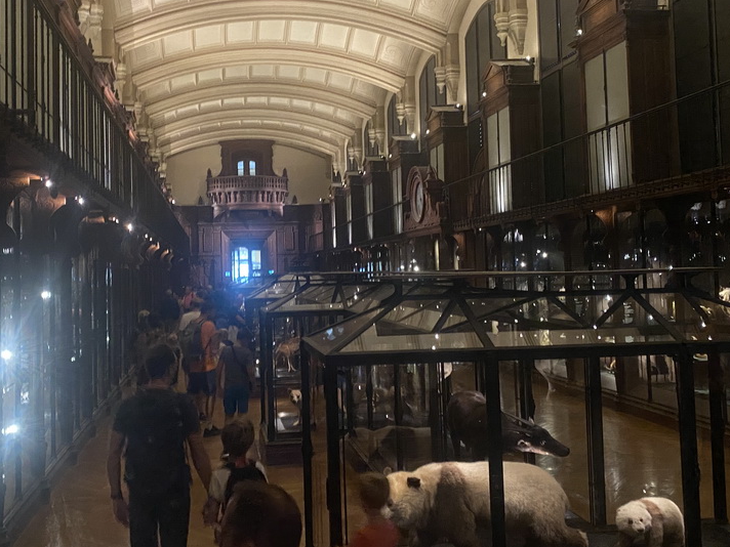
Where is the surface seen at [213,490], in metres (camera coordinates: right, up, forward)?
(-0.77, -1.10, 3.88)

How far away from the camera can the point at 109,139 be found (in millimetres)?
11021

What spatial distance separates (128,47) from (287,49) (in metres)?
6.10

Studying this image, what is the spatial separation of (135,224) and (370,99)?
18.1 metres

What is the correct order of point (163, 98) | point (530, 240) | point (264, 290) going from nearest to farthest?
point (264, 290) → point (530, 240) → point (163, 98)

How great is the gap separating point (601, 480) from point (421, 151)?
1829cm

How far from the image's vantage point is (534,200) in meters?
14.7

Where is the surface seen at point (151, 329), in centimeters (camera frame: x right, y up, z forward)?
(-313, -82, 1096)

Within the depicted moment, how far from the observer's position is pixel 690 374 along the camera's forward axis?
3816mm

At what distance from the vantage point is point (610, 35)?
1105cm

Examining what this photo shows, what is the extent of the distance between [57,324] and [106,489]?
1706mm

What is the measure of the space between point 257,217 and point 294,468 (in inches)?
1194

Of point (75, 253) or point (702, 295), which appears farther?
point (75, 253)

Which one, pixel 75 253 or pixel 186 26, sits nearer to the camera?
pixel 75 253

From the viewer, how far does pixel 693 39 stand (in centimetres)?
1016

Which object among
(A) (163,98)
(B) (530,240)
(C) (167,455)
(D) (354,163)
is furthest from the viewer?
(D) (354,163)

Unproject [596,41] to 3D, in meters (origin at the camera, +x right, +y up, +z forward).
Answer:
(3.50, 3.53, 11.53)

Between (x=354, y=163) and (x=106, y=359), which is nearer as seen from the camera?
(x=106, y=359)

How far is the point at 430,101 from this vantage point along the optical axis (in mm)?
22684

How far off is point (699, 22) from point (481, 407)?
288 inches

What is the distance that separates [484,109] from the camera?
16.7 metres

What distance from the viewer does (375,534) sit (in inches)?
123

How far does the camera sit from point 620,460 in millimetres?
7289
